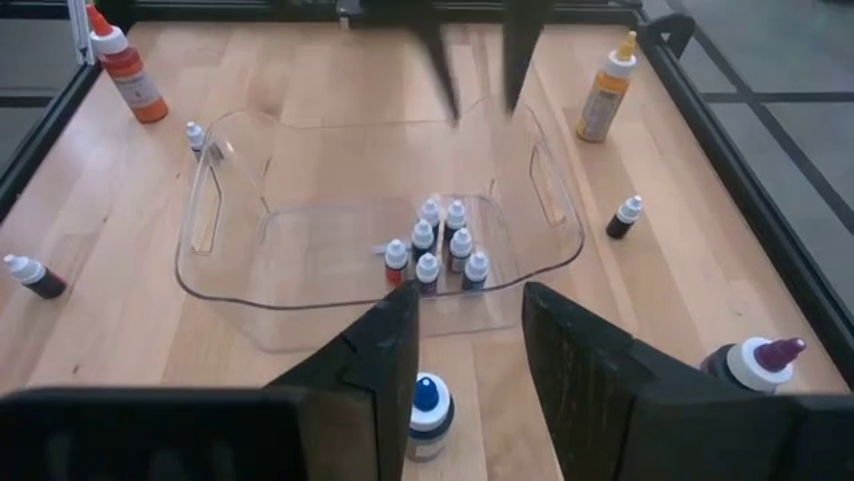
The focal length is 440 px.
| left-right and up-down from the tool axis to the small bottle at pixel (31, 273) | left 0.317 m; down 0.084 m |
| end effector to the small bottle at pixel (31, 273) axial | 0.205 m |
